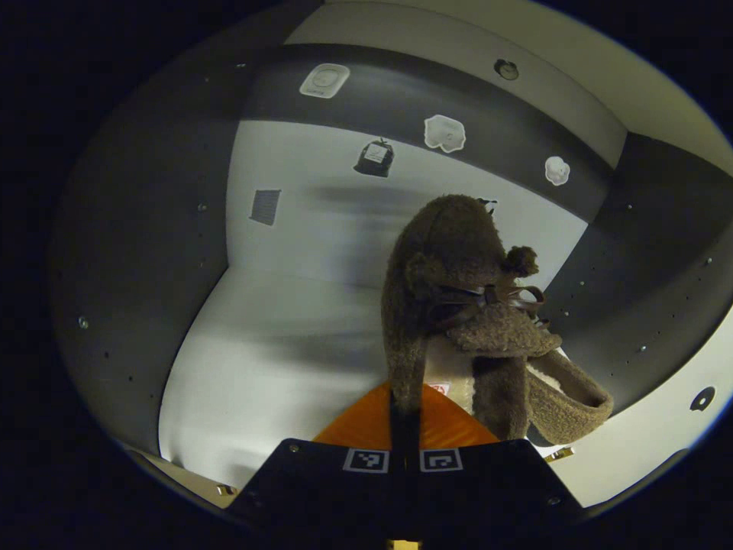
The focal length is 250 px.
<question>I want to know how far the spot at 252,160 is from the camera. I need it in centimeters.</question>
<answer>20.0 cm</answer>
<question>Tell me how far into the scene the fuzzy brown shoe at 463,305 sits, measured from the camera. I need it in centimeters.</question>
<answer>11.2 cm</answer>
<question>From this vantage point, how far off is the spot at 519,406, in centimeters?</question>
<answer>10.2 cm</answer>
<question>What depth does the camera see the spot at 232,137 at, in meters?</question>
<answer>0.173 m</answer>
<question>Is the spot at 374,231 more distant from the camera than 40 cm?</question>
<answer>no</answer>
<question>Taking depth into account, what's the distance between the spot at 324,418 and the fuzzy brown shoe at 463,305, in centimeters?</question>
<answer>13.7 cm</answer>
